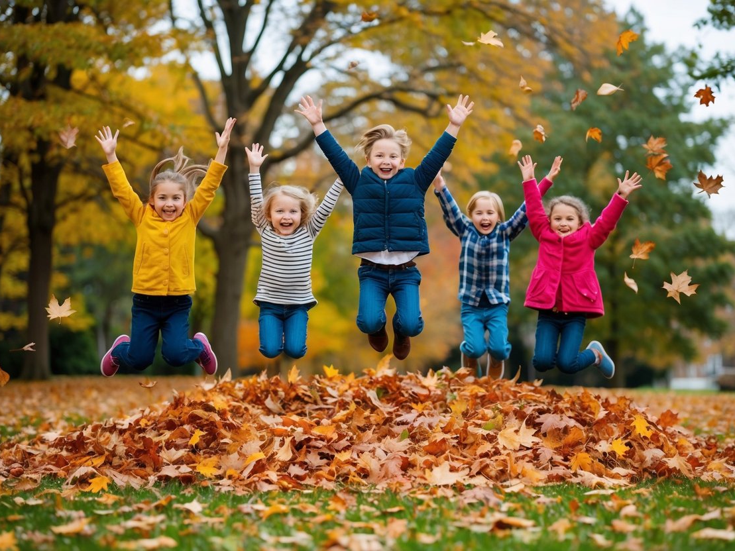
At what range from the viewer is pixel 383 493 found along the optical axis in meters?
5.01

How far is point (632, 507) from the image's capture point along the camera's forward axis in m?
4.48

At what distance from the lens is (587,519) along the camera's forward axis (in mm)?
4272

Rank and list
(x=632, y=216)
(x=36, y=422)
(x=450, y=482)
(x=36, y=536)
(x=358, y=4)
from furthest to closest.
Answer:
(x=632, y=216)
(x=358, y=4)
(x=36, y=422)
(x=450, y=482)
(x=36, y=536)

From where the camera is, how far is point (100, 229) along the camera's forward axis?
21384 millimetres

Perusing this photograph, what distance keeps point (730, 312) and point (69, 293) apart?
36.3m

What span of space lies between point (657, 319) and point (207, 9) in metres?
15.7

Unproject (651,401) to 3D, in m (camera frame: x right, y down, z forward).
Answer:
(5.05, 2.24, 14.66)

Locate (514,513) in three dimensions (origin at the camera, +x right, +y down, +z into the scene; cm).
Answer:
(80, 129, 447)

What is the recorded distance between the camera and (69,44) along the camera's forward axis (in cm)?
1179

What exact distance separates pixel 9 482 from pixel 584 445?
13.2 feet

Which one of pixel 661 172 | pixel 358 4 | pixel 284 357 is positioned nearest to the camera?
pixel 661 172

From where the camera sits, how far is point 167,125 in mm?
13472

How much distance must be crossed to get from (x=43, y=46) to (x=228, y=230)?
4583 mm

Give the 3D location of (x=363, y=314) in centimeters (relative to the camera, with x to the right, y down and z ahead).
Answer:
(-3, 35, 726)

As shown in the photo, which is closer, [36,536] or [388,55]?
[36,536]

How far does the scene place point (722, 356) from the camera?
195 ft

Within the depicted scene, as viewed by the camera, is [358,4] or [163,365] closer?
[358,4]

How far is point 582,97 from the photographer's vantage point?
7.04m

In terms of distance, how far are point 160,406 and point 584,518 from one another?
4.04m

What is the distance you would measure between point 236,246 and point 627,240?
13.3 metres

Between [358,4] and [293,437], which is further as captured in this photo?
[358,4]

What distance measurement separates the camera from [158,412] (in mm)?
6881
